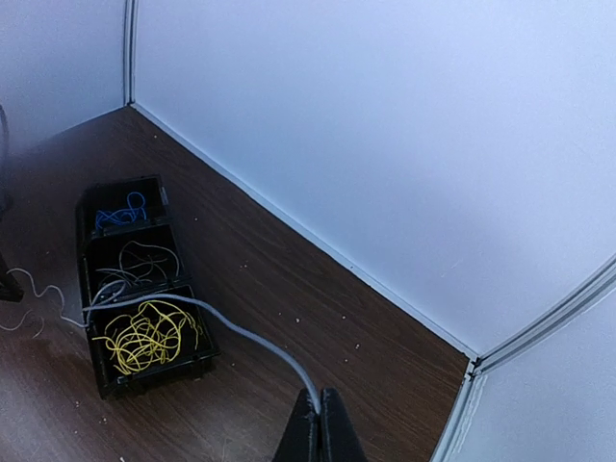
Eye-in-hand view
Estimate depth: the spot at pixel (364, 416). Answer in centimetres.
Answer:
45.1 cm
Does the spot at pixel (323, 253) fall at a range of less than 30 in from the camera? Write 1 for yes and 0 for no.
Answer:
1
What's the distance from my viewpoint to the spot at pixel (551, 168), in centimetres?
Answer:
37.2 cm
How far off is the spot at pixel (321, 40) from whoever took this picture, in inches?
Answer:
18.6 in
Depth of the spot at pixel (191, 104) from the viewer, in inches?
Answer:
28.3 in
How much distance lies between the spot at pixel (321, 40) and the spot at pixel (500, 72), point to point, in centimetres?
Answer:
28.1 cm
